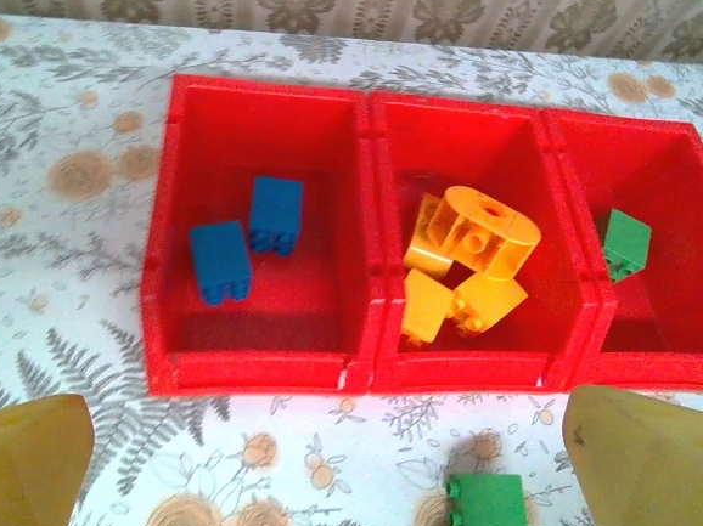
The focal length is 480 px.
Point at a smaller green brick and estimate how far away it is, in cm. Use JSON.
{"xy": [625, 243], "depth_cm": 33.6}
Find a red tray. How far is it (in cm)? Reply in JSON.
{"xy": [634, 167], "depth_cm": 36.2}
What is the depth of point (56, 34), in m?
0.384
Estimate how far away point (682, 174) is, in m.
0.332
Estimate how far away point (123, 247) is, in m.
0.314
